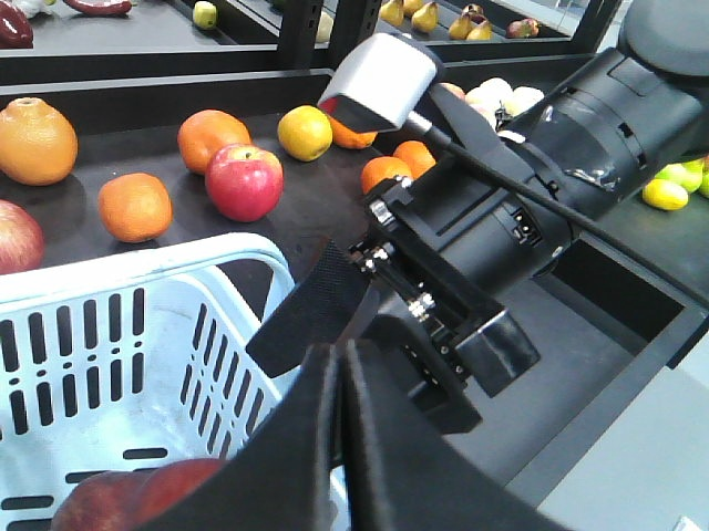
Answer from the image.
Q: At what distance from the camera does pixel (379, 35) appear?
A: Around 21.3 cm
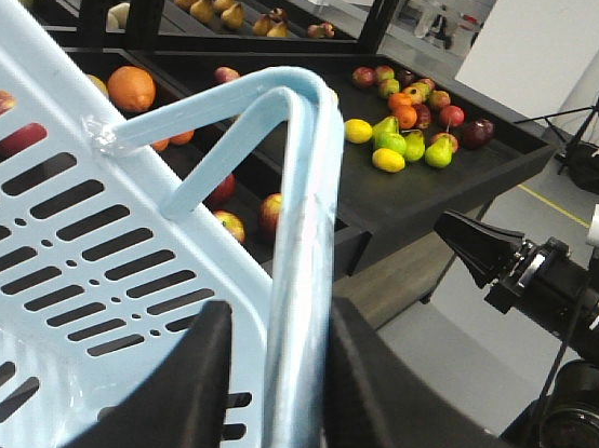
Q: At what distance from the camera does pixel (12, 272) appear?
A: Around 28.8 cm
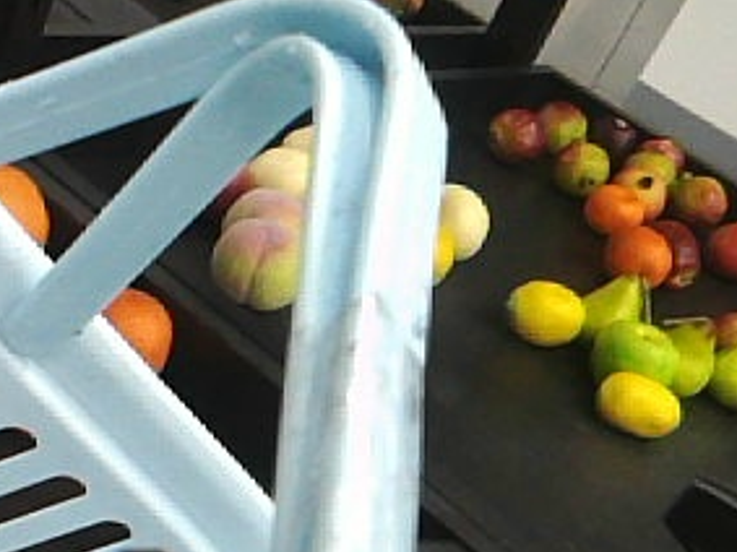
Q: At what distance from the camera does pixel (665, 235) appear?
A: Around 156.4 cm
